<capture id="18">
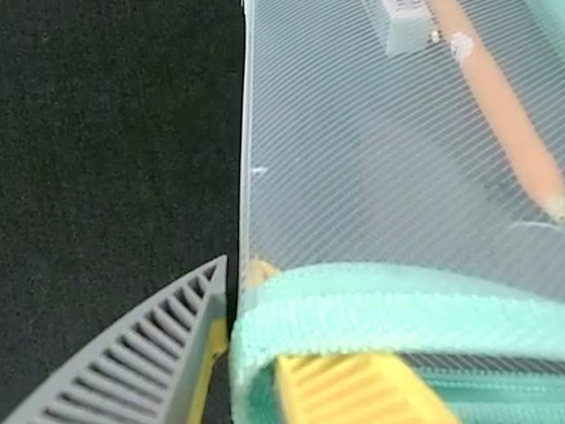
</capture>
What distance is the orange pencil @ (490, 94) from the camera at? I'd say 18.4 cm.
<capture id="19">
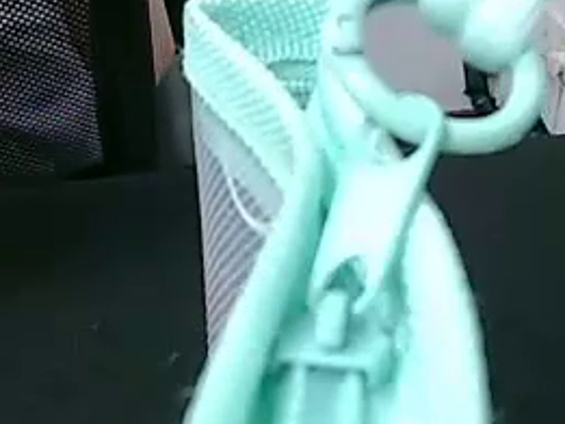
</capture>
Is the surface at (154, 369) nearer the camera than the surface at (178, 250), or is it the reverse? I'd say the surface at (154, 369).
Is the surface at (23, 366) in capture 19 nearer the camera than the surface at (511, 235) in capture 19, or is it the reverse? Pretty sure it's the surface at (23, 366) in capture 19.
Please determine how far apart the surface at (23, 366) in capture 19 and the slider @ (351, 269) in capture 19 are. Approximately 30.1 cm.
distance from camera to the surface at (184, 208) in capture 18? The surface at (184, 208) in capture 18 sits about 26.7 cm away.
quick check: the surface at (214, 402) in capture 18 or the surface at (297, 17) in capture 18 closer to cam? The surface at (297, 17) in capture 18 is in front.
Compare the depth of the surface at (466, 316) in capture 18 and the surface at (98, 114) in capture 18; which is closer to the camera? Looks like the surface at (466, 316) in capture 18.
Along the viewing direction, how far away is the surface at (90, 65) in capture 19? It's roughly 62.3 cm from the lens.
